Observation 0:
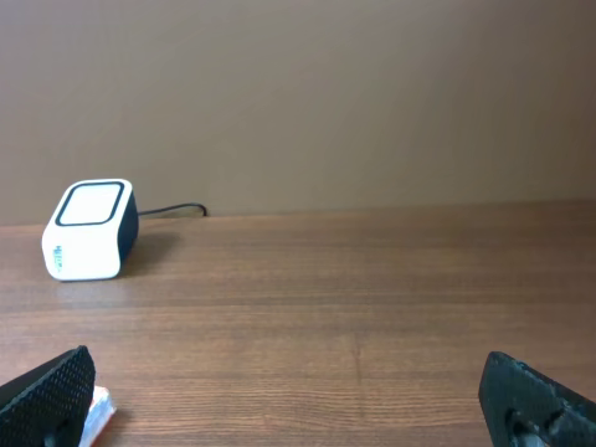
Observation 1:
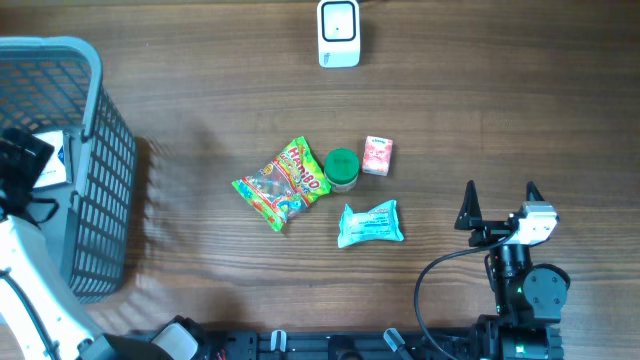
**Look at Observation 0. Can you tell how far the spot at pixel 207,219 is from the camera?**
24.4 inches

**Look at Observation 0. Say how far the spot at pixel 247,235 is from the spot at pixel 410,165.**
10.4 inches

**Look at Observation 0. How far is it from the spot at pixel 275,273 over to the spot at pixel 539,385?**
16.1 inches

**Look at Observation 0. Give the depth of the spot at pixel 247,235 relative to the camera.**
22.4 inches

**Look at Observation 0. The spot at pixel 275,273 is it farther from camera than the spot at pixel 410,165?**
No

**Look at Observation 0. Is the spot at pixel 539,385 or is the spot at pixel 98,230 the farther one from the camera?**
The spot at pixel 98,230

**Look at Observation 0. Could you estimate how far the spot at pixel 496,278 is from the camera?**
17.8 inches

